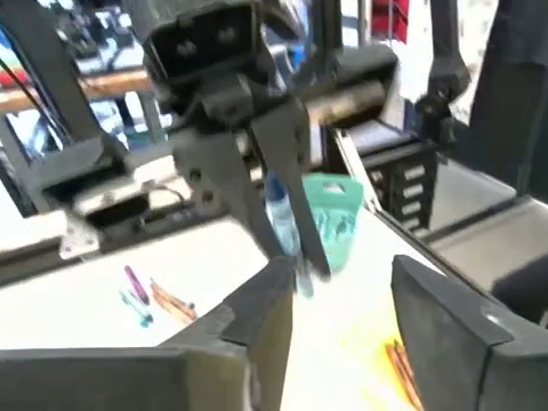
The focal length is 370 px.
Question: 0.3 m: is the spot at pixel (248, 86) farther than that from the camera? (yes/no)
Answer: No.

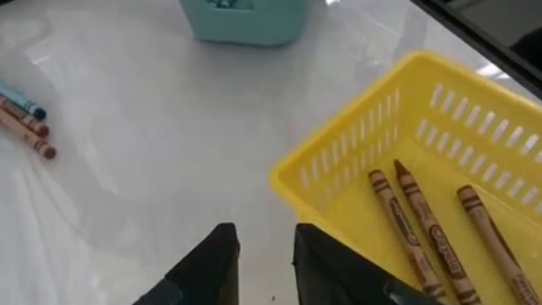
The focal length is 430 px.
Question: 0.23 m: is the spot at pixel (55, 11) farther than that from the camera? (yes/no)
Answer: Yes.

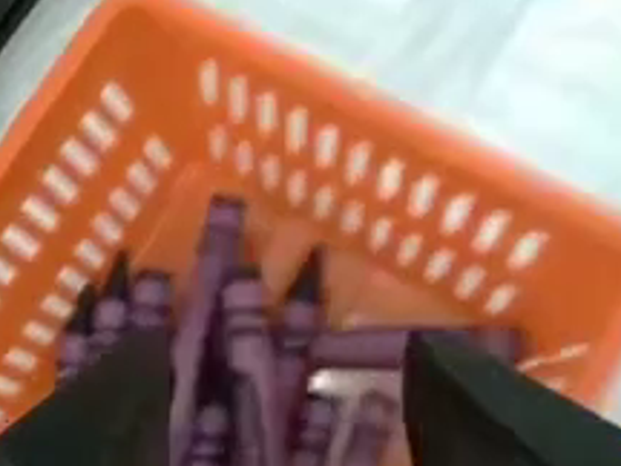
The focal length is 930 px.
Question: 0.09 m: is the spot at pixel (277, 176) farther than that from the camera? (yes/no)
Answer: Yes.

